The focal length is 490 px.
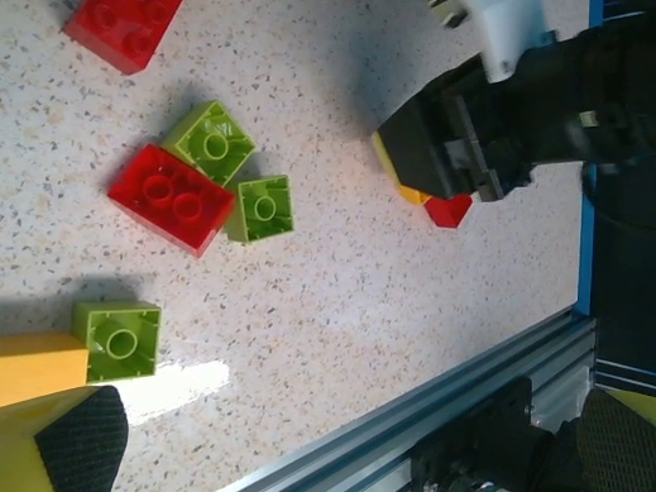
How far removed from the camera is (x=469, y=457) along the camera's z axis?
0.448m

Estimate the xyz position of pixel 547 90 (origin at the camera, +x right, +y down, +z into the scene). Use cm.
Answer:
(9.7, -6.9, 21.1)

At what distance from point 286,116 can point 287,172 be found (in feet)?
0.108

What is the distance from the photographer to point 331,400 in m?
0.341

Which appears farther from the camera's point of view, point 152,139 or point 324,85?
point 324,85

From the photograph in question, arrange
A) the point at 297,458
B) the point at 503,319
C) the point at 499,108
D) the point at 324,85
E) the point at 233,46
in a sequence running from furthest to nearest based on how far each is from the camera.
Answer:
the point at 503,319, the point at 297,458, the point at 324,85, the point at 233,46, the point at 499,108

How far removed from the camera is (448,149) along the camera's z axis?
0.845 feet

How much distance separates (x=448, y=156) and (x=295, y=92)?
10.0 centimetres

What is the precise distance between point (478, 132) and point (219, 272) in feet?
0.503

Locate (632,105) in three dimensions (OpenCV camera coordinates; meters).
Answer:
(0.120, -0.055, 0.186)

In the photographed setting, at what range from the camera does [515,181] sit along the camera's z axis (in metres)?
0.241

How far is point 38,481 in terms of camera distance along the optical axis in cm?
7.1

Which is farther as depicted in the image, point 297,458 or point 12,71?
point 297,458

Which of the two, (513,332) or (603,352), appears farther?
(603,352)

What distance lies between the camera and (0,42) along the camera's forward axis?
0.196 meters

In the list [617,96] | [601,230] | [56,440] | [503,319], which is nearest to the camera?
[56,440]

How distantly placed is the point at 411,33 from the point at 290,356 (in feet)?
0.809

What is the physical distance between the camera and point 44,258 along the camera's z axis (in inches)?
8.45

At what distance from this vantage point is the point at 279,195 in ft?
0.883

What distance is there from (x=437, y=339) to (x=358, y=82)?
8.81 inches

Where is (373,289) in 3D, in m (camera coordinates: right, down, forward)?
(0.033, 0.031, 0.359)

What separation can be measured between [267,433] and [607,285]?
0.557 meters

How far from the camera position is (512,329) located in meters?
0.514
